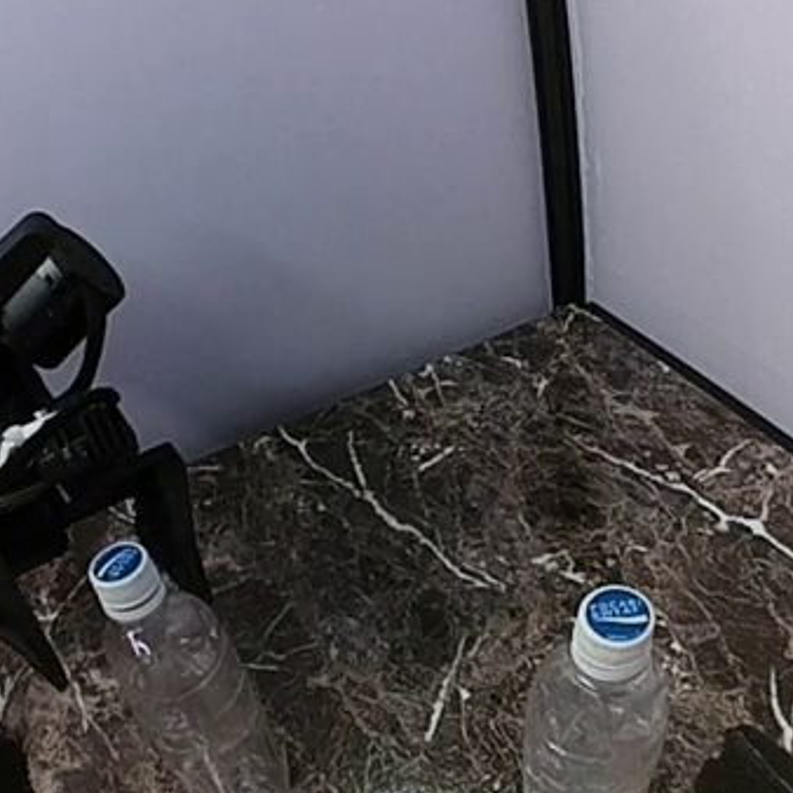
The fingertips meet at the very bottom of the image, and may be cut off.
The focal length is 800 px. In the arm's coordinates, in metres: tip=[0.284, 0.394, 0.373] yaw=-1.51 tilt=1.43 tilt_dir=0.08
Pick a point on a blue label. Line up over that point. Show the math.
Blue label: pixel (618, 613)
Going straight down, the gripper lands: below the image
Error right in the image ≈ 0.071 m
Error up in the image ≈ 0.133 m
Image right, in the arm's axes = (cos(yaw), sin(yaw)) = (cos(-1.51), sin(-1.51)) = (0.061, -0.998)
Image up, in the arm's axes = (-sin(yaw), cos(yaw)) = (0.998, 0.061)
Move = error right × image right + error up × image up = 0.071 × (0.061, -0.998) + 0.133 × (0.998, 0.061) = (0.137, -0.063) m
New position = tip + move = (0.284, 0.394) + (0.137, -0.063) = (0.421, 0.331) m
Distance to move = √(0.137² + (-0.063)²) = 0.151 m
Already lined up (within 0.02 m)? 0.151 ≥ 0.02, so no
